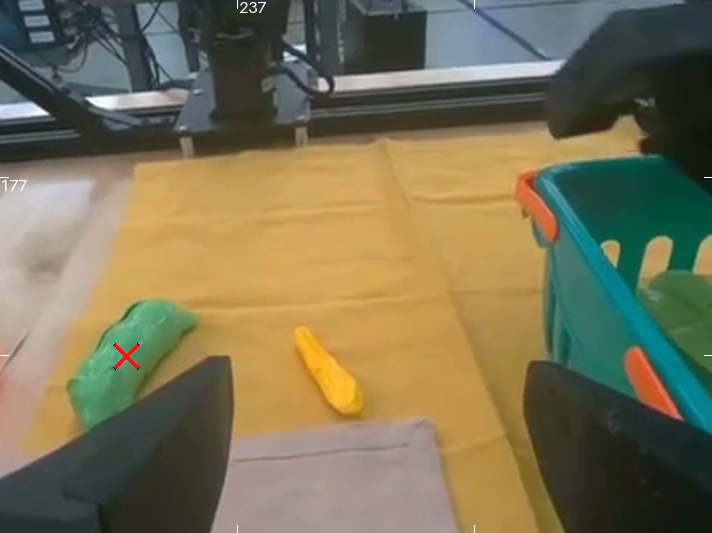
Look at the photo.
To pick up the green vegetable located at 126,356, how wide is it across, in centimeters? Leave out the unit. 3.1
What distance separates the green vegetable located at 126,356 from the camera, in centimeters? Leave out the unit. 29.2
